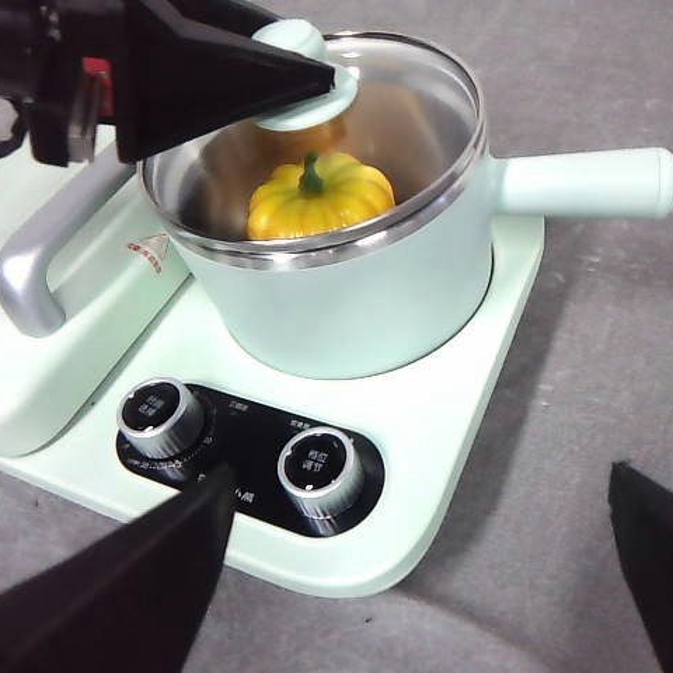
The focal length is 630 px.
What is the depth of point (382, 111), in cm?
32.1
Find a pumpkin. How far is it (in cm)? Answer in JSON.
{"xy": [320, 196], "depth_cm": 31.2}
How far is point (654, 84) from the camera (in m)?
0.520
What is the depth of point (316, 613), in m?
0.295
